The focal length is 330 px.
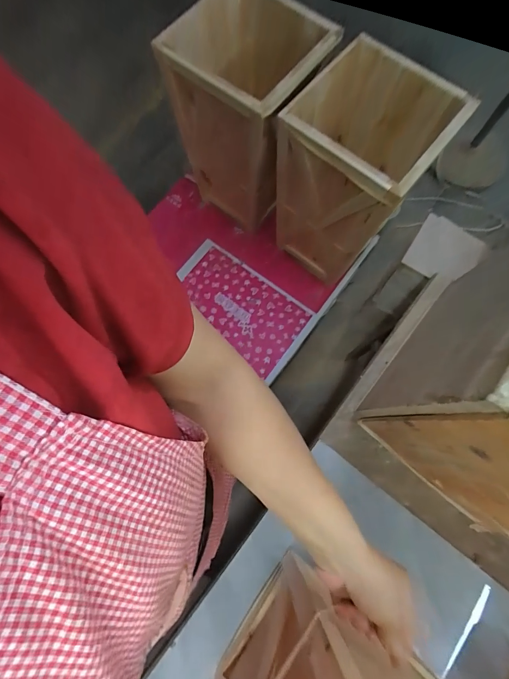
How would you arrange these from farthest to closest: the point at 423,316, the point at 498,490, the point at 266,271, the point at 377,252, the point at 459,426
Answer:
1. the point at 377,252
2. the point at 266,271
3. the point at 423,316
4. the point at 498,490
5. the point at 459,426

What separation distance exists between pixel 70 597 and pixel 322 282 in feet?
2.964

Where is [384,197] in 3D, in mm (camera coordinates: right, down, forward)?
(223, -244, 574)

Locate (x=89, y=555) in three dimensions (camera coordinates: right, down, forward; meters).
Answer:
(-0.070, 0.092, 0.142)

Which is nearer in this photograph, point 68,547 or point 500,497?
point 68,547

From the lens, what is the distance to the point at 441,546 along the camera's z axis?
58.7cm

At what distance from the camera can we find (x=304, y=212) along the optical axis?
2.605ft

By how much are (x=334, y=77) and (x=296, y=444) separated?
66.5 cm

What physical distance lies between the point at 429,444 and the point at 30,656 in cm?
46.7

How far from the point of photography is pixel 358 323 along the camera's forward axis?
131.6cm

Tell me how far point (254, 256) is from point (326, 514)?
89.0 cm

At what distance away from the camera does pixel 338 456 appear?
608 millimetres

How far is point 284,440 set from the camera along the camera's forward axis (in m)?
0.306

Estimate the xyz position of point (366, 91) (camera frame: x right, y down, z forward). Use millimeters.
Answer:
(225, -499, 672)

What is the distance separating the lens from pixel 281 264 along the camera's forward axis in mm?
1038

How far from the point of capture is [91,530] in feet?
0.461

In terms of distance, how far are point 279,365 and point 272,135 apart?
1.804ft

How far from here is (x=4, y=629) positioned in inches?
4.59

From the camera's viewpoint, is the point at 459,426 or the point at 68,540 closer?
the point at 68,540

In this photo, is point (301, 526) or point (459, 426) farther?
point (459, 426)

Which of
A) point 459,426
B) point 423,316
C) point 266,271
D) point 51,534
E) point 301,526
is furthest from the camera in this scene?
point 266,271

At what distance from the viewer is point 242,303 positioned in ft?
3.137

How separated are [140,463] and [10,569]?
0.057 meters
